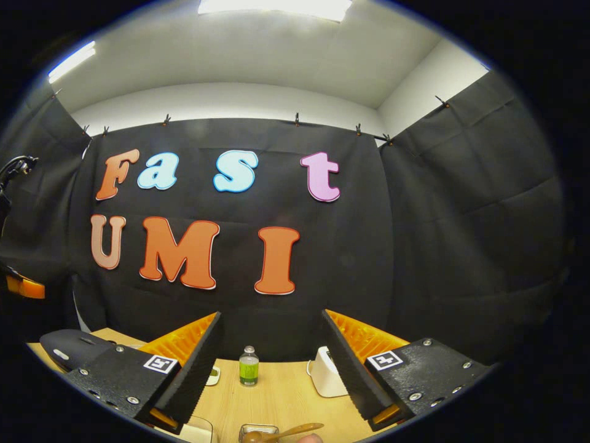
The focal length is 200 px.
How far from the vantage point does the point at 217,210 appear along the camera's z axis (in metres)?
0.76

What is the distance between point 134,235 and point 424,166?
1.35 metres

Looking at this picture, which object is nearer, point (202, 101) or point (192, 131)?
point (192, 131)

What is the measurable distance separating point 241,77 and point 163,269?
2.07m

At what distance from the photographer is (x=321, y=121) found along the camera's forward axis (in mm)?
1537

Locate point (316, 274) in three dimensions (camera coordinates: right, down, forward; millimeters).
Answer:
(92, 247, 780)

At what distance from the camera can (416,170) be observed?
78.9 centimetres

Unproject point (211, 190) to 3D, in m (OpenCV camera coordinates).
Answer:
(-0.349, -0.152, 0.769)

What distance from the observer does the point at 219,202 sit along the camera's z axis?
0.77m

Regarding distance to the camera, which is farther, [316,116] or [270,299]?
[316,116]

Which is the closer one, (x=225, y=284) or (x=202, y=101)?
(x=225, y=284)

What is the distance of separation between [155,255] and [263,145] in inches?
29.66

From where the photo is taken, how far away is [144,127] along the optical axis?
29.04 inches

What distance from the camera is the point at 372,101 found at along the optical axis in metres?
1.69

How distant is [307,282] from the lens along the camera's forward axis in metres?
0.77

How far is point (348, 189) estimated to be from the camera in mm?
902

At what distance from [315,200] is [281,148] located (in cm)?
33.4
